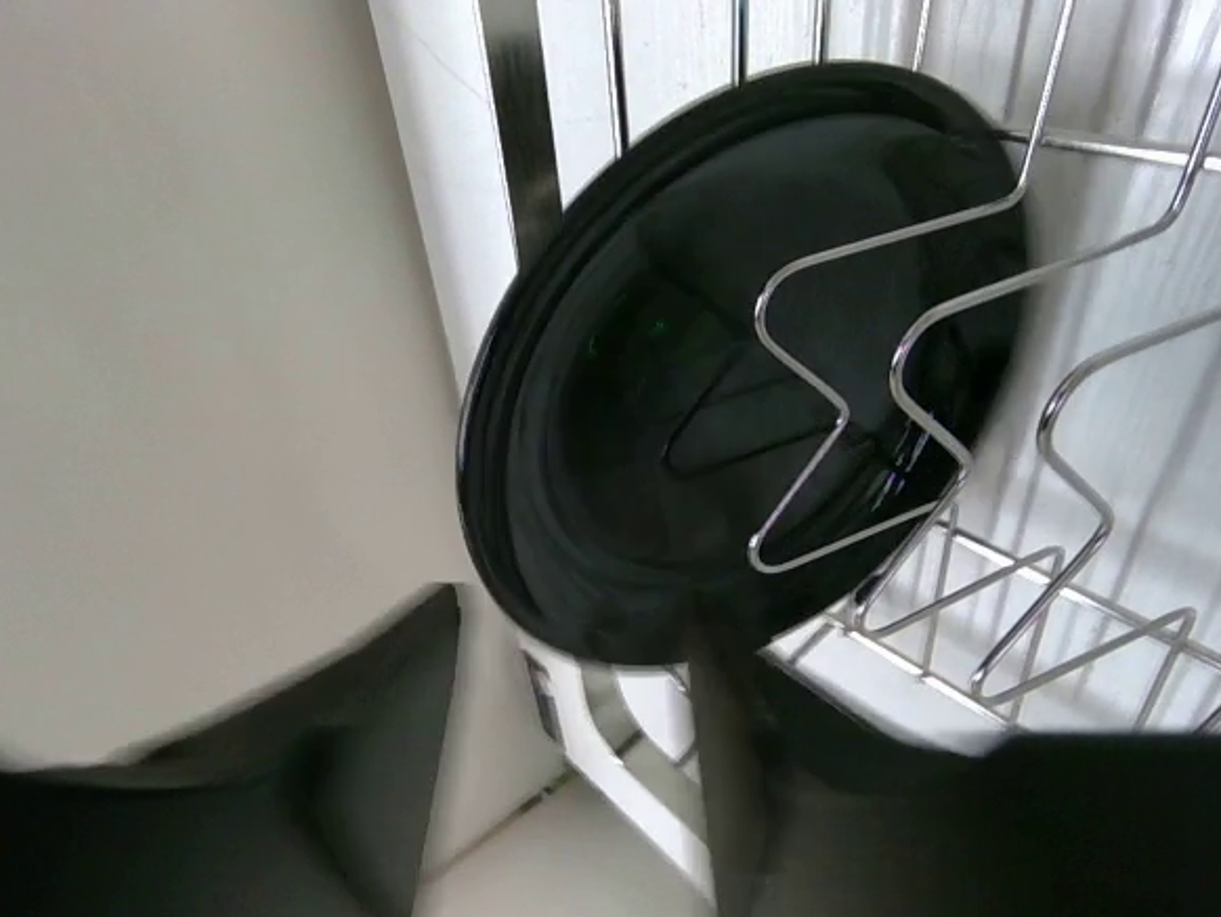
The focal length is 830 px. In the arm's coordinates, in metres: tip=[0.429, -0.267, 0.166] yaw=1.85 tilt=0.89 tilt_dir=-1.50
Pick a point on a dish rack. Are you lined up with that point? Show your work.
Dish rack: at (1003, 628)
Where the gripper would land if lowered straight down: (876, 419)
Offset right in the image: about 0.029 m
Offset up in the image: about -0.096 m
Image right, in the arm's axes = (cos(yaw), sin(yaw)) = (cos(1.85), sin(1.85)) = (-0.276, 0.961)
Image up, in the arm's axes = (-sin(yaw), cos(yaw)) = (-0.961, -0.276)
Move = offset right * image right + offset up * image up = 0.029 * (-0.276, 0.961) + (-0.096) * (-0.961, -0.276) = (0.084, 0.054) m
New position = tip + move = (0.429, -0.267) + (0.084, 0.054) = (0.513, -0.213) m
Distance to move = sqrt(0.084^2 + 0.054^2) = 0.100 m
Lined up (within 0.02 m)? 0.100 >= 0.02, so no
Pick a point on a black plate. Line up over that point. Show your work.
Black plate: at (636, 435)
Where the gripper would land if lowered straight down: (876, 419)
Offset right in the image: about -0.023 m
Offset up in the image: about 0.009 m
Image right, in the arm's axes = (cos(yaw), sin(yaw)) = (cos(1.85), sin(1.85)) = (-0.276, 0.961)
Image up, in the arm's axes = (-sin(yaw), cos(yaw)) = (-0.961, -0.276)
Move = offset right * image right + offset up * image up = -0.023 * (-0.276, 0.961) + 0.009 * (-0.961, -0.276) = (-0.002, -0.025) m
New position = tip + move = (0.429, -0.267) + (-0.002, -0.025) = (0.427, -0.292) m
Distance to move = sqrt((-0.002)^2 + (-0.025)^2) = 0.025 m
Lined up before moving (within 0.02 m)? 0.025 >= 0.02, so no
